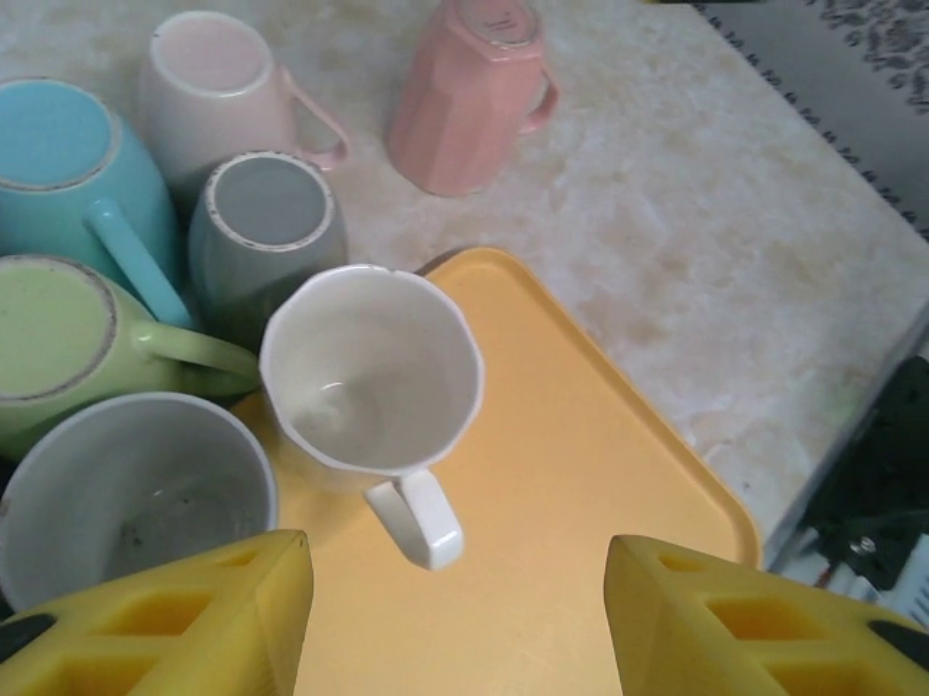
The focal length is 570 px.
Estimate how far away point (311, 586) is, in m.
0.094
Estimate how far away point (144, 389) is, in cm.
22.2
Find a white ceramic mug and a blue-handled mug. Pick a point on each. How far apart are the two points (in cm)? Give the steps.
White ceramic mug: at (372, 363), depth ≈ 28.1 cm
Blue-handled mug: at (84, 199), depth ≈ 22.2 cm
Gap in the image plane ≈ 12.3 cm
Depth gap = 28.1 - 22.2 = 5.9 cm
Straight-line distance = sqrt(gap in the image plane^2 + depth gap^2) = sqrt(12.3^2 + 5.9^2) = 13.6 cm
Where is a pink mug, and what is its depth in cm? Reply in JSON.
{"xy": [479, 73], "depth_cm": 30.3}
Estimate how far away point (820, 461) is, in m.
0.403
